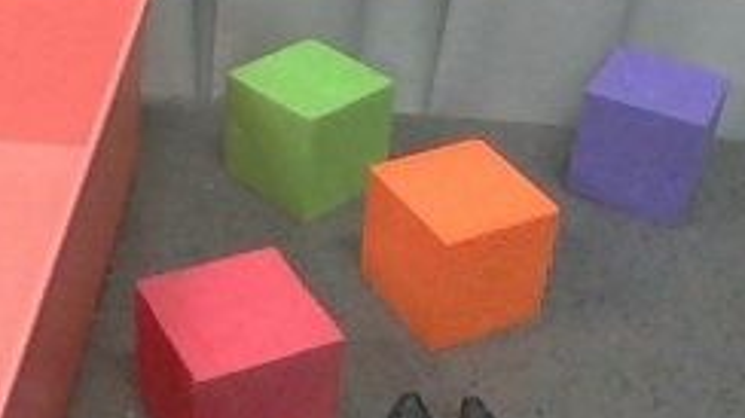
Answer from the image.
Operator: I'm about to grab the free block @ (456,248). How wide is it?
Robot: 3.7 in.
